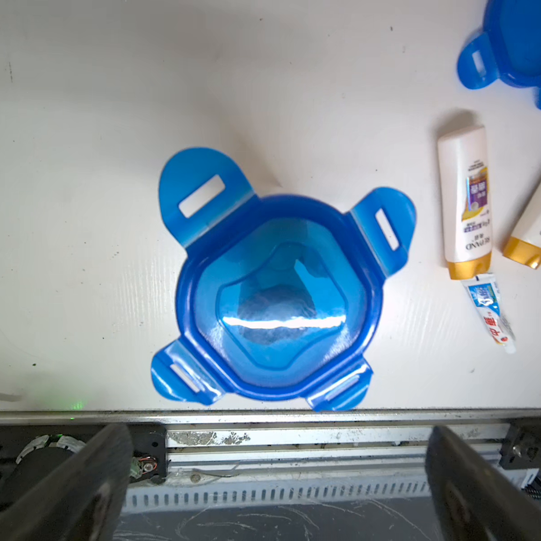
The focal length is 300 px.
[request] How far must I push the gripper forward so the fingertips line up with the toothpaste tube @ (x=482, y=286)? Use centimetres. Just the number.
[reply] 18.8
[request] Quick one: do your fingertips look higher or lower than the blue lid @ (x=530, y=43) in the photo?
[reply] Lower.
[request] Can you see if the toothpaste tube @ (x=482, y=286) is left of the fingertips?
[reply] No.
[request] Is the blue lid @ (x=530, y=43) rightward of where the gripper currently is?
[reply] Yes.
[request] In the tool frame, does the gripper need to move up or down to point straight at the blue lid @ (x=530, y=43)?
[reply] up
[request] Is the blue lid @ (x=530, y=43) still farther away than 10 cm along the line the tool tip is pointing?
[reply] Yes.
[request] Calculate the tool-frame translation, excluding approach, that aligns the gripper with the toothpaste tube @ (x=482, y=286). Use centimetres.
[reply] right: 19.6 and down: 5.5
